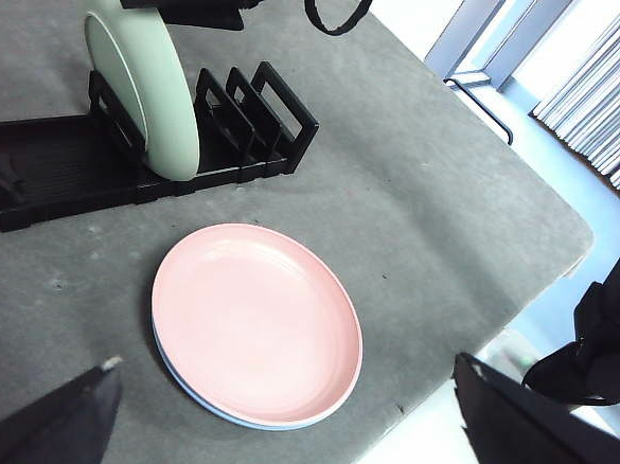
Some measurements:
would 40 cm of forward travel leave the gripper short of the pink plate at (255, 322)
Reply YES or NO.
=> NO
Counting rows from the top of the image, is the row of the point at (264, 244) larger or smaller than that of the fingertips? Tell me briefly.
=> The row number is smaller for the point at (264, 244).
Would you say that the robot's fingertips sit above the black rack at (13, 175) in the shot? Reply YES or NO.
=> NO.
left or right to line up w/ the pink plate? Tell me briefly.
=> Confirmed: left.
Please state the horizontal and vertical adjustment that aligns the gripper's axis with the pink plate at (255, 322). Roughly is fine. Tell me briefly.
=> Shift 3 cm to the left and 15 cm down.
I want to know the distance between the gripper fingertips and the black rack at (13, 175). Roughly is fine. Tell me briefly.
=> It measures 42 cm.
